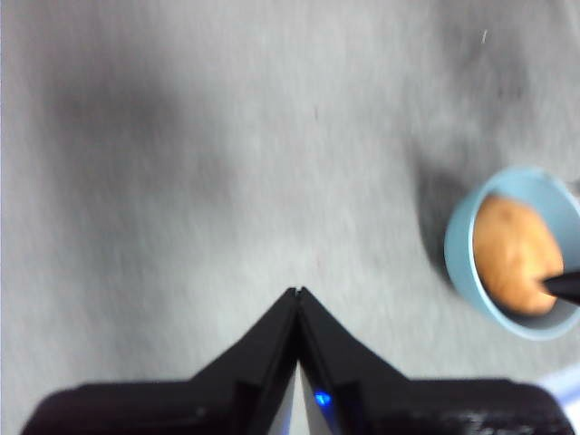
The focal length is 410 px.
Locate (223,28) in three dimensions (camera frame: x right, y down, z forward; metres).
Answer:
(-0.053, -0.138, 0.300)

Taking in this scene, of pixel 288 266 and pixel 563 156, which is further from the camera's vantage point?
pixel 563 156

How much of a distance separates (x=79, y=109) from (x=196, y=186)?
0.280 ft

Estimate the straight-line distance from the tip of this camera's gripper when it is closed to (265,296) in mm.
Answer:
164

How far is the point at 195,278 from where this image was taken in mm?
270

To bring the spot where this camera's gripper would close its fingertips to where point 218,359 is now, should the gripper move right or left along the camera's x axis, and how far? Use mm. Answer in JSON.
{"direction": "left", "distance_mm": 18}

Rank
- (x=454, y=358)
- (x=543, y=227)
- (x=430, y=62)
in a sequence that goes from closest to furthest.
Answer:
(x=543, y=227), (x=454, y=358), (x=430, y=62)

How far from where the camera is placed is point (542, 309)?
12.03 inches

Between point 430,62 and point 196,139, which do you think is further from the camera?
point 430,62

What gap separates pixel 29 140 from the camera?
0.818ft

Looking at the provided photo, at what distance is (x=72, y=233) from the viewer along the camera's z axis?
250 mm

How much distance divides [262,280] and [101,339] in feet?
0.343

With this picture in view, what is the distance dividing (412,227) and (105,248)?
0.742ft

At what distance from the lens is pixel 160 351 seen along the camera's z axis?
0.257 metres

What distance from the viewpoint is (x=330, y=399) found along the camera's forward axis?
2.95 inches

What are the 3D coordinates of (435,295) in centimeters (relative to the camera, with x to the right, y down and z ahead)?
(11.2, 6.3, 33.2)

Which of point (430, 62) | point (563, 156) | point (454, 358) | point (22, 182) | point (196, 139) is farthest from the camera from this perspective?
point (563, 156)

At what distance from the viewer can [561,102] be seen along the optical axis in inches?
16.21

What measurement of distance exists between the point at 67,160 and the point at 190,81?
0.096 m

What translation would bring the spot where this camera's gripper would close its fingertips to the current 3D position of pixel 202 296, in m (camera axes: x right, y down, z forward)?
(-0.063, 0.022, 0.146)

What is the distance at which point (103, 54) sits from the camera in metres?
0.270

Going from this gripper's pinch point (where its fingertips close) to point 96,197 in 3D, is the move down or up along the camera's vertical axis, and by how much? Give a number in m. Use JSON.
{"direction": "up", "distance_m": 0.043}

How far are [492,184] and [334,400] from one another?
0.271 m

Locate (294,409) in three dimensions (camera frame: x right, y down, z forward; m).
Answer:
(-0.002, 0.129, 0.279)

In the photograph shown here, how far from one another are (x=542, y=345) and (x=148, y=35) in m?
0.403

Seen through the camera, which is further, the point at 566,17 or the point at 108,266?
the point at 566,17

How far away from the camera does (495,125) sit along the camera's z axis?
0.379m
